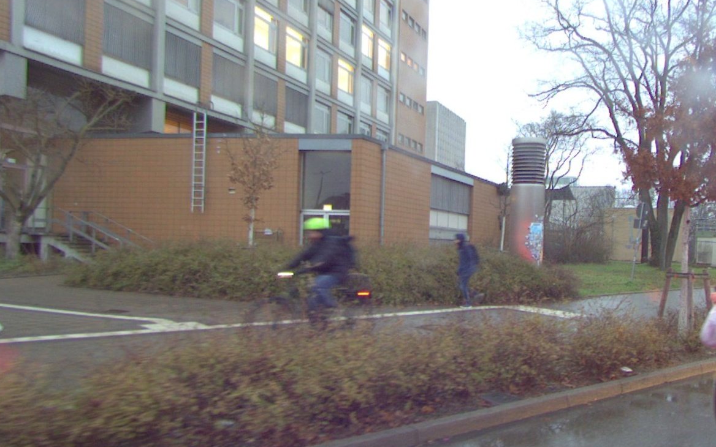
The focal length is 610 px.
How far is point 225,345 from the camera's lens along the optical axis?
18.3 feet

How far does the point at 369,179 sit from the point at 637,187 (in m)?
13.1

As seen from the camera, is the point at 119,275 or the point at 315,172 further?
the point at 315,172

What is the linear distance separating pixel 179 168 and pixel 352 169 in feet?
23.6

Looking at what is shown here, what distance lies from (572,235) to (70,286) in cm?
3368

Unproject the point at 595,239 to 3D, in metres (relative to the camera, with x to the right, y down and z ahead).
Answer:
(17.06, 1.10, 42.36)

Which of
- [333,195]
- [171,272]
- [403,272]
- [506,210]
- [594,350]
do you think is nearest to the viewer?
[594,350]

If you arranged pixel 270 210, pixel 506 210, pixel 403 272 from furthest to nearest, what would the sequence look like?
1. pixel 270 210
2. pixel 506 210
3. pixel 403 272

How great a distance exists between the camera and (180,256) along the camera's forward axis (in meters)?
15.1

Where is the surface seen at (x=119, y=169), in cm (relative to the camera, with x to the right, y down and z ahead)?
(-949, -206, 2545)

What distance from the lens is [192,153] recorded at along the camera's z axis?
24.1m

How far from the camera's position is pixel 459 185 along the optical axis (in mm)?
30741

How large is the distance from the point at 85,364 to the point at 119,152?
66.5 feet

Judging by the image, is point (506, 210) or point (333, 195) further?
point (333, 195)

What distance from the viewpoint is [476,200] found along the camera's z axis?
32632 millimetres

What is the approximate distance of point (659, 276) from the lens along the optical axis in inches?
980

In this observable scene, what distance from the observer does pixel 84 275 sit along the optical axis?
16725 mm

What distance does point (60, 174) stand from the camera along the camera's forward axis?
26.5 m

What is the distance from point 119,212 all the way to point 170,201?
7.95 feet

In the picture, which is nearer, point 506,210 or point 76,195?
point 506,210

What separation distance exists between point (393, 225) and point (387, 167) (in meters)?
2.20

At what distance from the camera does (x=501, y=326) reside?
7.09 m

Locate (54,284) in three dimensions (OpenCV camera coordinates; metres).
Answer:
(-7.92, 1.56, 16.65)
